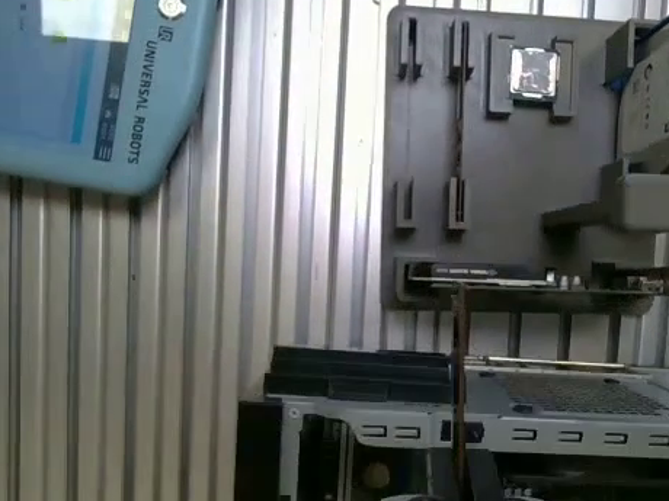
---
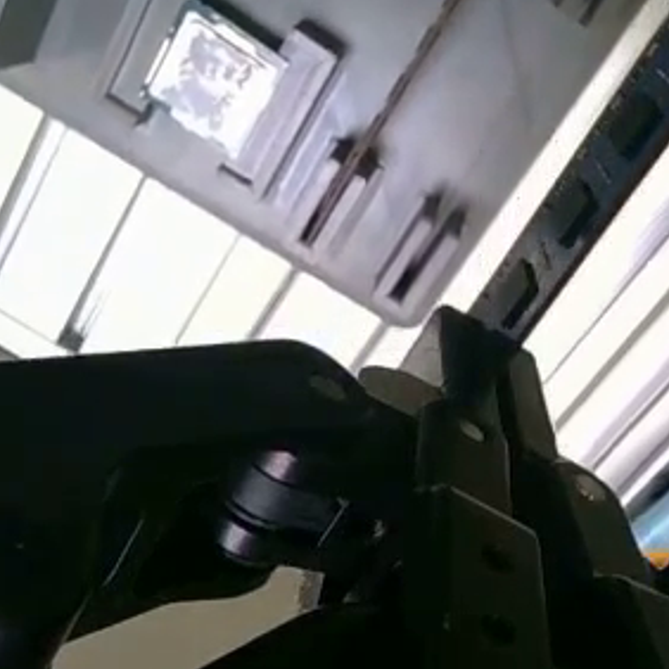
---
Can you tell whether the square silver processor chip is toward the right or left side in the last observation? Left.
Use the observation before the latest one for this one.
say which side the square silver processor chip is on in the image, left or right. Right.
